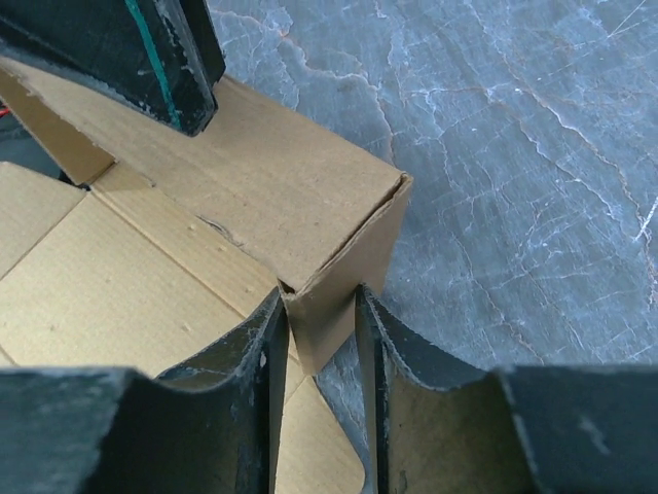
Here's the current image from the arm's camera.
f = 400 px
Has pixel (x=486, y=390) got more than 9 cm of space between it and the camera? No
